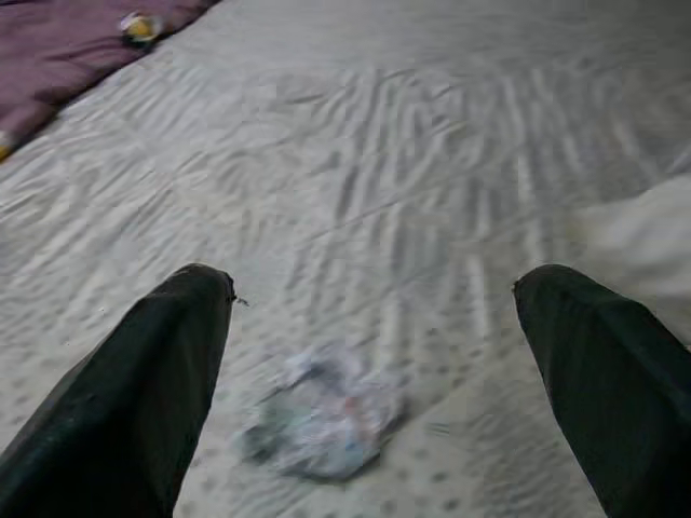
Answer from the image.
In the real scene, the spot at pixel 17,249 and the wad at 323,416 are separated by 371 mm, point to point.
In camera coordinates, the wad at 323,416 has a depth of 273 mm.
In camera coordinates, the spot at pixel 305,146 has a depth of 559 mm.
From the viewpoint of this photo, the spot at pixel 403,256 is 408 mm away.
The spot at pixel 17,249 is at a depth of 439 mm.
